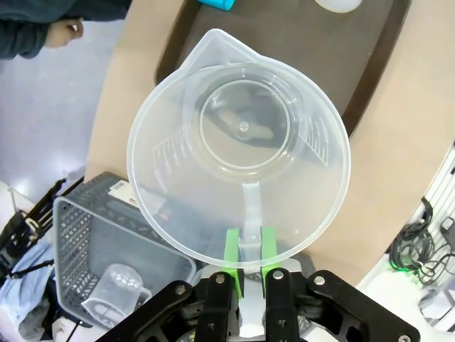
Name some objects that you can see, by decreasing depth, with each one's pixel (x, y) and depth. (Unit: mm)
- black coiled cable: [414, 246], 574 mm
- gray plastic basket: [95, 230], 470 mm
- brown serving tray: [347, 55], 318 mm

